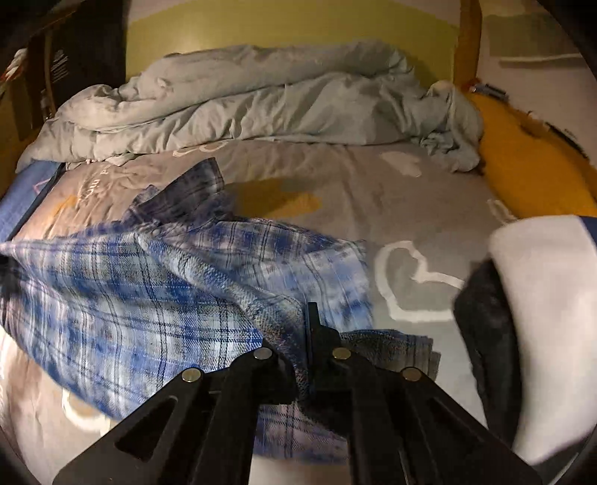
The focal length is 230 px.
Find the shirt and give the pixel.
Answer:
[149,284]

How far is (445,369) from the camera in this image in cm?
16.3

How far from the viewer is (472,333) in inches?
6.62

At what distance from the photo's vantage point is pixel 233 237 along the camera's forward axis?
0.899 feet

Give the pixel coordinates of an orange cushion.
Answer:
[530,168]

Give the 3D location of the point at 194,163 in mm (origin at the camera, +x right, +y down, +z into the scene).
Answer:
(-227, -188, 445)

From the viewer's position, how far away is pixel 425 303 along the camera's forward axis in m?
0.21

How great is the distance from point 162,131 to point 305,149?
38.8 centimetres

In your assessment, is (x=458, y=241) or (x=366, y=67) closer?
(x=458, y=241)

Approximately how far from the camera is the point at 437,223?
312 millimetres

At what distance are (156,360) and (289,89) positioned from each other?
59.9 centimetres

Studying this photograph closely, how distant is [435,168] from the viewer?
0.47m

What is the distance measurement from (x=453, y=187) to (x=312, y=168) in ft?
1.03

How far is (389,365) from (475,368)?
0.14 m

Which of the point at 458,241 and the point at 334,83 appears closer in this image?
the point at 458,241

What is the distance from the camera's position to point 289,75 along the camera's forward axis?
468mm

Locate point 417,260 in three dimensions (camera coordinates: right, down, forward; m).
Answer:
(0.149, 0.013, 0.258)

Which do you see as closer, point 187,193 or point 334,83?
point 187,193

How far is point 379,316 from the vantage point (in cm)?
20.8
